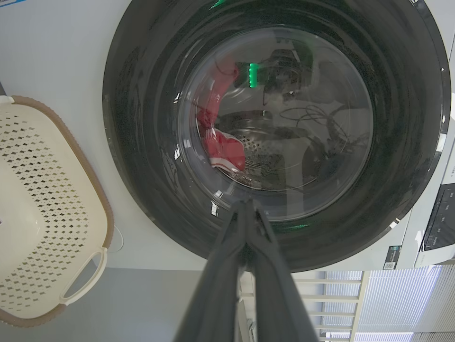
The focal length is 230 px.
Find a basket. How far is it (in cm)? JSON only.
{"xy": [32, 226], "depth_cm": 39.1}
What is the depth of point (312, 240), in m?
0.378
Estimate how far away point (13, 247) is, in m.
0.357
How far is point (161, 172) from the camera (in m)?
0.342
